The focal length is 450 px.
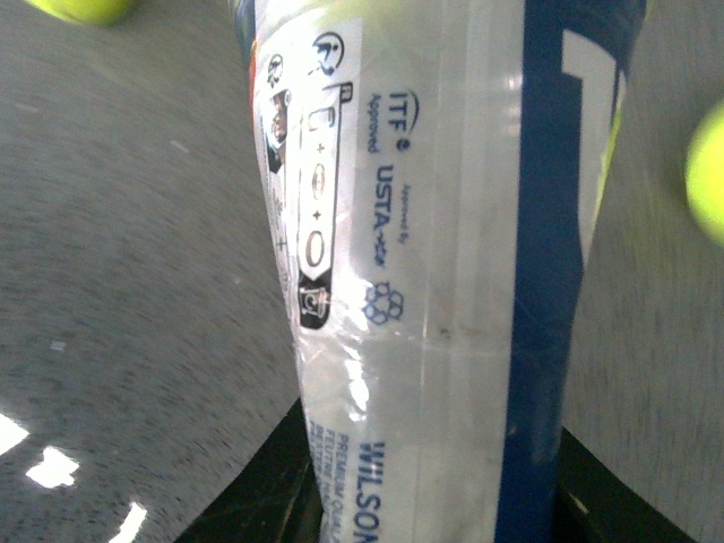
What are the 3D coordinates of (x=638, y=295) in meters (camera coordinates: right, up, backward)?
(0.127, -0.009, -0.205)

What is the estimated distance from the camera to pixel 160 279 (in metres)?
0.242

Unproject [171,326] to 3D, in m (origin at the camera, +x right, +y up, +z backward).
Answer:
(-0.099, -0.026, -0.233)

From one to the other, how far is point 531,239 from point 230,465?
0.197 meters

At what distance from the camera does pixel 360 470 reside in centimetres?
6.5

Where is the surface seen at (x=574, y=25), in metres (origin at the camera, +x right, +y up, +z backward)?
(0.029, 0.034, -0.061)

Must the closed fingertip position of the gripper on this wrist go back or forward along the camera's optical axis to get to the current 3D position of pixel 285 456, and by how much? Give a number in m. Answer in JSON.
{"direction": "back", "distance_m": 0.030}

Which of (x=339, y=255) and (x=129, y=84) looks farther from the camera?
(x=129, y=84)

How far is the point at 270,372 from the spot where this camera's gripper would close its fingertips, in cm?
13.3

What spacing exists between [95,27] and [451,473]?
33.8 centimetres

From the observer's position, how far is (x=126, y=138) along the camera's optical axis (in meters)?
0.264

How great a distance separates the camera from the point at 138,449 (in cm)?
21.8

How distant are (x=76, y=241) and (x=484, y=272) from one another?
0.847 ft

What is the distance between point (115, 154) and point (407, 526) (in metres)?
0.270

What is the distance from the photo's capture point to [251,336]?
0.744 feet

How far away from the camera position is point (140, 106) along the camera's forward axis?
0.883ft

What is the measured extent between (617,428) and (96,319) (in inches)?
10.20

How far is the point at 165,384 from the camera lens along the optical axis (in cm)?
22.5

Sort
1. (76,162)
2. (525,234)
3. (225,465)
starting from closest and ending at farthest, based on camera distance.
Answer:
(525,234) → (225,465) → (76,162)

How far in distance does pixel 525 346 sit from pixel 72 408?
0.798ft

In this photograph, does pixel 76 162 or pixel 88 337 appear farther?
pixel 76 162

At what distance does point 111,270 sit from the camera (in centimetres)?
24.4

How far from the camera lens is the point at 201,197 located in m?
0.249

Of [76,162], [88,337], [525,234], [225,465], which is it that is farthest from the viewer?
[76,162]

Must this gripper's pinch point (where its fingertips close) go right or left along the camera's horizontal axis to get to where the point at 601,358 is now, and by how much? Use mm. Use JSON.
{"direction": "right", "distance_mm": 99}

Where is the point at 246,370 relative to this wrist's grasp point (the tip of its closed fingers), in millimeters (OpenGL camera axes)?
(-66, -24, -123)

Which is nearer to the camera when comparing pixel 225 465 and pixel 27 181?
pixel 225 465
